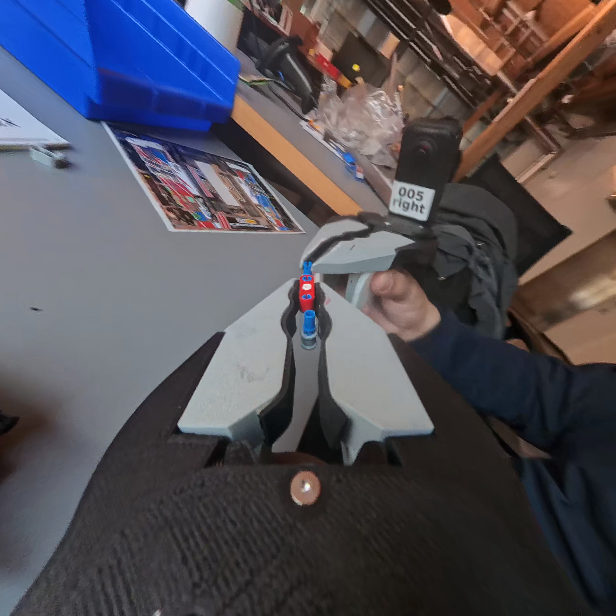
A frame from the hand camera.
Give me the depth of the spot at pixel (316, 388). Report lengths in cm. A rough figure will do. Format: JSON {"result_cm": 22}
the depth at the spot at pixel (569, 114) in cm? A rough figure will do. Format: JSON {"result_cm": 468}
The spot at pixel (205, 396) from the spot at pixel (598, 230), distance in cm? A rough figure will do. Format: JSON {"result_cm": 630}
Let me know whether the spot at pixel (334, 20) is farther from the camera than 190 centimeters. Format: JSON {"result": true}
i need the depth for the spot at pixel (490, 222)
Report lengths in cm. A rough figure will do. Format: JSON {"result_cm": 83}
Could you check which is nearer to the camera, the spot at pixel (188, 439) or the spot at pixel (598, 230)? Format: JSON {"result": "spot at pixel (188, 439)"}
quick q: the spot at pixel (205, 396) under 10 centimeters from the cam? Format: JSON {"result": true}
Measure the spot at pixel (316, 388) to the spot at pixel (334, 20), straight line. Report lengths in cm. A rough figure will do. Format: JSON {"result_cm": 680}
